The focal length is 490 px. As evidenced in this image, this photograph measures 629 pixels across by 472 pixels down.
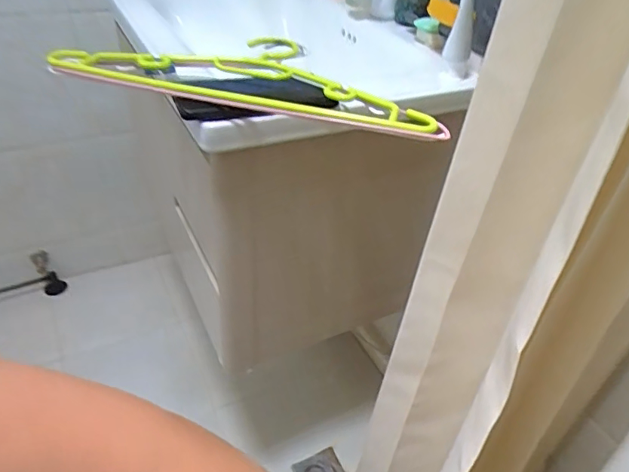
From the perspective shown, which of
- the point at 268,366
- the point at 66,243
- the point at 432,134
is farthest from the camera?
the point at 66,243

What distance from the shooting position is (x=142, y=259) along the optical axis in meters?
1.481

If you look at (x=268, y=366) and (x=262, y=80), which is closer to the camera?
(x=262, y=80)

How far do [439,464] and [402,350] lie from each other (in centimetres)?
14.8

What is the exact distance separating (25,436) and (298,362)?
3.457 ft

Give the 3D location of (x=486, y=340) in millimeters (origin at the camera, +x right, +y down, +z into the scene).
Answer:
(144, 88, 412)

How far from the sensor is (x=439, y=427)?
495 mm

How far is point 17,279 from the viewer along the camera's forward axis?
1.359 m

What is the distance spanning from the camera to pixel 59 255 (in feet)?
4.641

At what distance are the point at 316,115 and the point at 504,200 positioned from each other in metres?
0.197

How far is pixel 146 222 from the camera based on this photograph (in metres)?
1.448

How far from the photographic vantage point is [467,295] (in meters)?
0.380

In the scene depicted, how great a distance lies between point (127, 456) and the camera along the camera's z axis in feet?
0.789

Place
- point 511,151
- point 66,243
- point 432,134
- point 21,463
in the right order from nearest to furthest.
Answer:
point 21,463 < point 511,151 < point 432,134 < point 66,243

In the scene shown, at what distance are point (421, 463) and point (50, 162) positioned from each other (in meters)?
1.195

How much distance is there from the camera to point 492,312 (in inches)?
15.46

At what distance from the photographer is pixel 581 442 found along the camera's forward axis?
30.50 inches

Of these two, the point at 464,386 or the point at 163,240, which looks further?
the point at 163,240

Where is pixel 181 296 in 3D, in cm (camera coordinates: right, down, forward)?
(-40.6, 18.5, 149.9)

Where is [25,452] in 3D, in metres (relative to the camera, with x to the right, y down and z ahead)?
(-0.122, 0.091, 0.208)

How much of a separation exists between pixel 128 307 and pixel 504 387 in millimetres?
1338

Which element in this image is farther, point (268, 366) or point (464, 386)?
point (268, 366)

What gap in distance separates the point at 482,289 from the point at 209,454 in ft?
0.748
